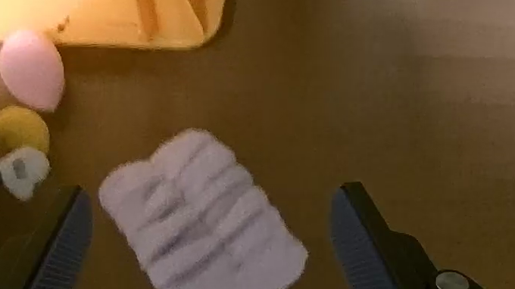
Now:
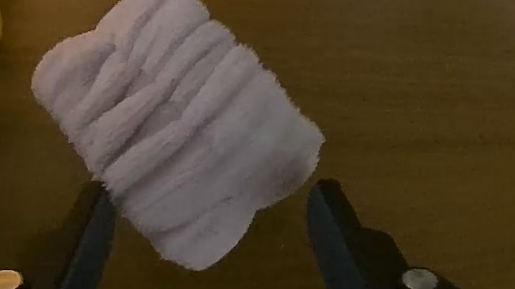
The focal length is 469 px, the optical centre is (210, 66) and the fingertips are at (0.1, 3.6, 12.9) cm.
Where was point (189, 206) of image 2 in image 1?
out of view
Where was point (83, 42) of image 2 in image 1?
[141, 169]
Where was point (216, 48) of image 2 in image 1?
[239, 186]
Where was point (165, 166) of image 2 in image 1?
[197, 266]
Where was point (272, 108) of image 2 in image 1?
[275, 233]
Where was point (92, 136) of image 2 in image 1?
[143, 239]
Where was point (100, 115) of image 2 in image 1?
[151, 224]
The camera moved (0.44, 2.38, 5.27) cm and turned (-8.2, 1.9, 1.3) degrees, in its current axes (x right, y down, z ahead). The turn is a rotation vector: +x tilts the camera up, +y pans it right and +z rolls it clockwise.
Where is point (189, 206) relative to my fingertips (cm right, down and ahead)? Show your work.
In image 1: out of view, so can't triangulate
Depth by eye ≈ 11.1 cm
Right of the camera = (x - centre x) * depth / focal length = (189 - 210) * 11.1 / 469 = -0.5 cm
Down from the camera = (y - centre y) * depth / focal length = (206 - 66) * 11.1 / 469 = 3.3 cm
Offset = (right, down, depth) - fingertips = (-0.5, 3.3, 11.1) - (0.1, 3.6, 12.9) = (-0.6, -0.3, -1.8) cm
Between the fingers? yes
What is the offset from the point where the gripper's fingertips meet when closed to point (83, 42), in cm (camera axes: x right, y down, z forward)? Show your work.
In image 1: (141, 169)
Lens distortion: too large to triangulate
Depth by eye ≈ 13.6 cm
Right of the camera = (x - centre x) * depth / focal length = (83 - 210) * 13.6 / 469 = -3.7 cm
Down from the camera = (y - centre y) * depth / focal length = (42 - 66) * 13.6 / 469 = -0.7 cm
Offset = (right, down, depth) - fingertips = (-3.7, -0.7, 13.6) - (0.1, 3.6, 12.9) = (-3.8, -4.3, 0.7) cm
Between the fingers? no
